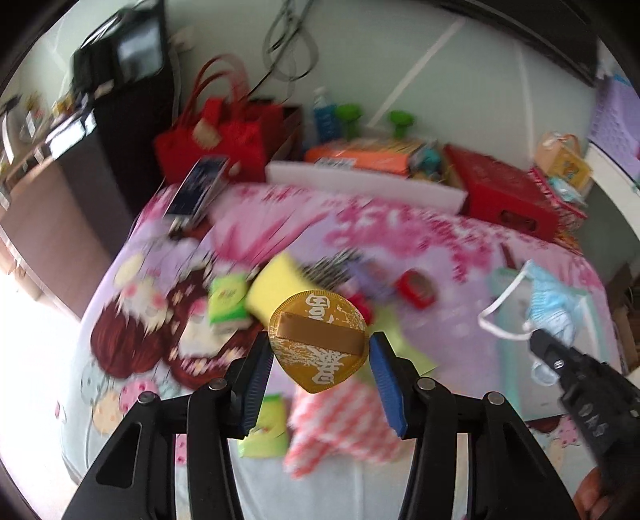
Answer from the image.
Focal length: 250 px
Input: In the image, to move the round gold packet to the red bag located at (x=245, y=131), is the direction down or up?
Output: up
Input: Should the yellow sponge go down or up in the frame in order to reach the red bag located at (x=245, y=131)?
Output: up
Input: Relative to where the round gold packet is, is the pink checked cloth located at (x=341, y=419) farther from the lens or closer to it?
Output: farther
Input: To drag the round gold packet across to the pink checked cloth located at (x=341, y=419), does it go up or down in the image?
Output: down
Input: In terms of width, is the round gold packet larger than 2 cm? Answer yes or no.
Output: yes
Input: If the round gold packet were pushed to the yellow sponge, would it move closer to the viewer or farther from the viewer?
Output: farther
